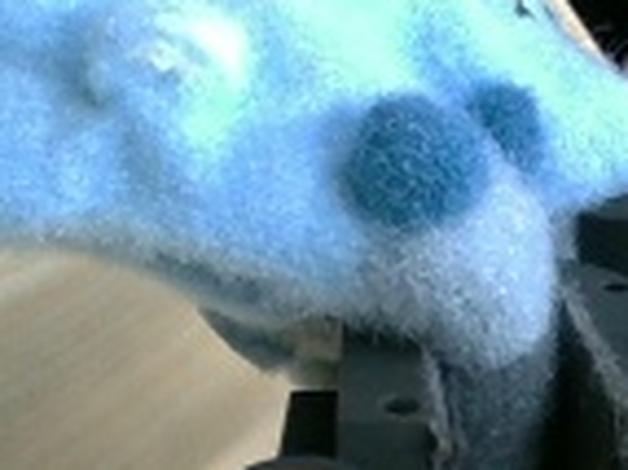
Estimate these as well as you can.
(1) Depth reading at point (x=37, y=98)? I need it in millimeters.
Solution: 82 mm.
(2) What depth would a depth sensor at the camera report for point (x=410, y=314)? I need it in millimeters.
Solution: 84 mm.
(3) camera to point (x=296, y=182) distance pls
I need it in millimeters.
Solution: 83 mm.
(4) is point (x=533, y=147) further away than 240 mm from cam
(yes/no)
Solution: No.
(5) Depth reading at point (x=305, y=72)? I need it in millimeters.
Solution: 88 mm.
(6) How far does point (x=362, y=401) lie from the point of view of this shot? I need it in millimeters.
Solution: 75 mm.
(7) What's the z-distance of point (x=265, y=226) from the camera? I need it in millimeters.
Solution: 82 mm.
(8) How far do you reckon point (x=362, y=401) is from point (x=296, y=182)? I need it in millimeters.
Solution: 20 mm.
